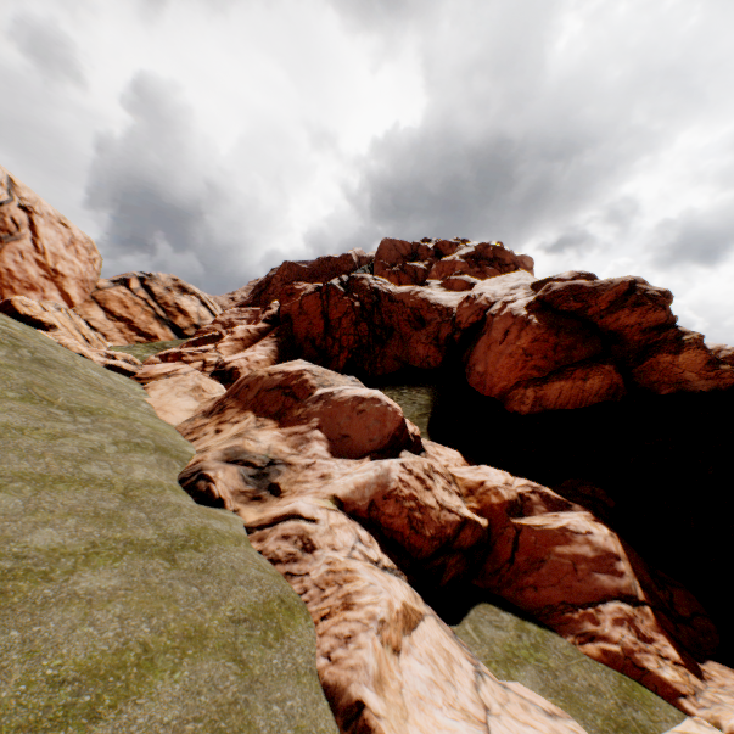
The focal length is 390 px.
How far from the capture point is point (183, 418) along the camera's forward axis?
22.9 m

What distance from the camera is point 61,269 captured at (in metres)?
46.0

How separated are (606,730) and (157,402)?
24916 millimetres

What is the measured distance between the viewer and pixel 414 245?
7785 cm

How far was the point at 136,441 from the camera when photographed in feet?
49.0

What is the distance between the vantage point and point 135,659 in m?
6.45

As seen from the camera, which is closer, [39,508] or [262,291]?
[39,508]

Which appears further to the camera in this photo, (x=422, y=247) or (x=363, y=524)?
(x=422, y=247)

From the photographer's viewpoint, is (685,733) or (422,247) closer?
(685,733)

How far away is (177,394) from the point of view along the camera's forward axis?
2508cm

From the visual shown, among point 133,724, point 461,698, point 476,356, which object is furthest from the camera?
point 476,356

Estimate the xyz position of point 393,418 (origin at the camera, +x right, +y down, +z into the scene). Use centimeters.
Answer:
(118, 228, 1720)

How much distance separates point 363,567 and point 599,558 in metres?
10.6

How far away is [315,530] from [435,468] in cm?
734

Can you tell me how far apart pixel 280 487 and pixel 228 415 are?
7.05m

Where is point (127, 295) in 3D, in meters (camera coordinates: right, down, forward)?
(-33.06, -9.84, 53.58)

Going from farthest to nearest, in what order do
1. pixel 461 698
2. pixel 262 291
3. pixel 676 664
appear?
pixel 262 291
pixel 676 664
pixel 461 698

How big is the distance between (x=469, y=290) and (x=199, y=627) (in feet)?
146

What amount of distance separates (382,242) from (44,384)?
6743cm

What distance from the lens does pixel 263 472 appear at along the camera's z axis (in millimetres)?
15287

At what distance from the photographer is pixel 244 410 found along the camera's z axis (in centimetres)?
2007

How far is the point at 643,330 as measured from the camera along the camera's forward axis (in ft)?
83.1

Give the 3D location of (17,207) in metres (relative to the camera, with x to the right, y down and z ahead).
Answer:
(-36.97, -16.83, 41.24)
